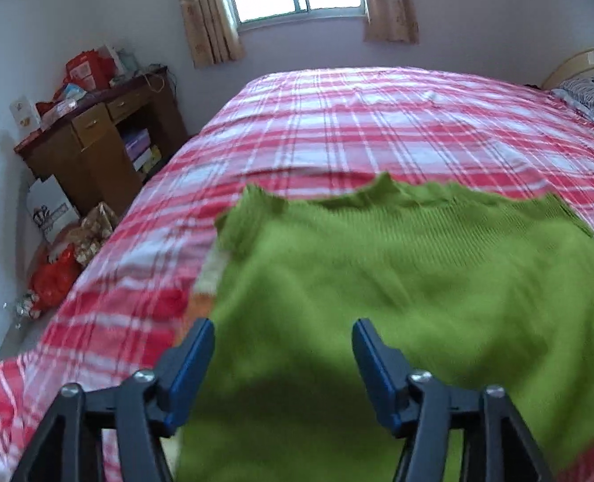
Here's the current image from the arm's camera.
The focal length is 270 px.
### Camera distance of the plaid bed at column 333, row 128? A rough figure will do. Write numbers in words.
Forty-seven centimetres.

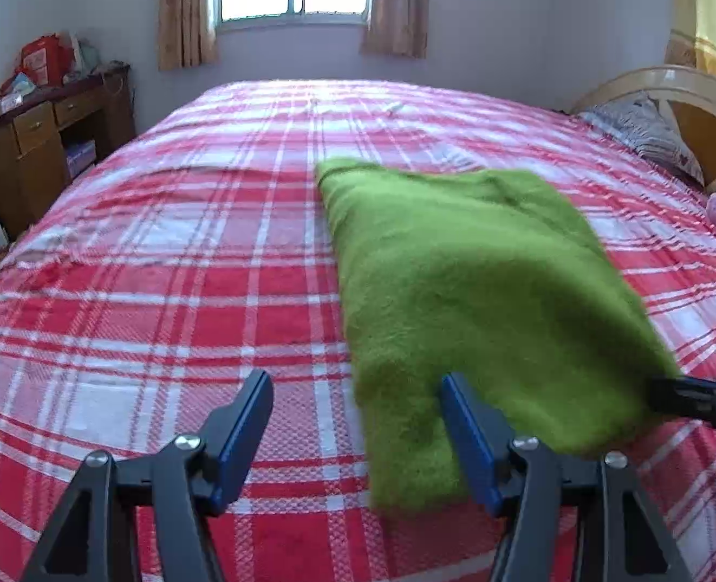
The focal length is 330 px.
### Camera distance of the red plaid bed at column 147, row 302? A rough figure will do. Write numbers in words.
Nineteen centimetres.

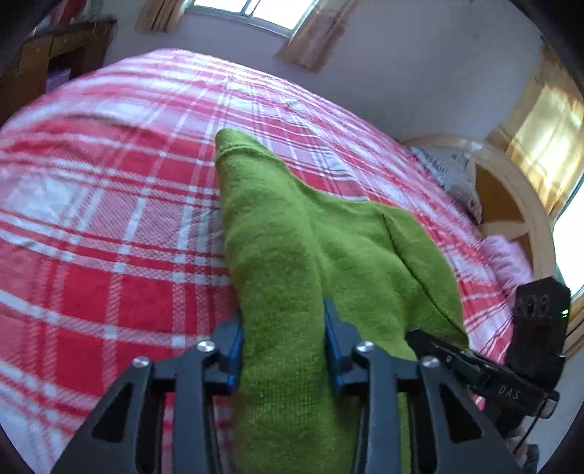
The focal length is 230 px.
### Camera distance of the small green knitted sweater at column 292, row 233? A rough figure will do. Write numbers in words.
Twelve centimetres.

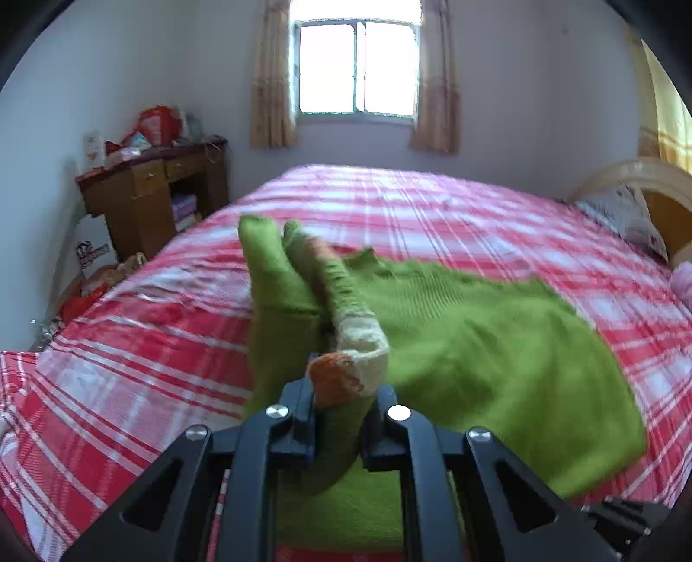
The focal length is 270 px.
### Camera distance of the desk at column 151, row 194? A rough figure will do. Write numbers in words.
One hundred fifteen centimetres.

